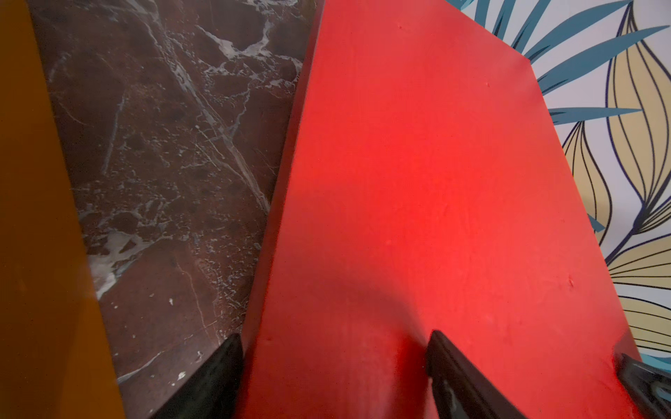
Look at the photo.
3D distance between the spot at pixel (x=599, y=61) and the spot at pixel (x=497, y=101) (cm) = 20.2
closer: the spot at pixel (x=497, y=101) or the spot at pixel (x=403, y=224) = spot at pixel (x=403, y=224)
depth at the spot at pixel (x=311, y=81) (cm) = 12.6
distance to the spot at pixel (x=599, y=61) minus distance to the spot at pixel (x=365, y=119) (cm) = 14.5
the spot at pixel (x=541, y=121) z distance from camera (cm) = 22.1
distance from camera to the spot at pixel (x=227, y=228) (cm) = 21.3
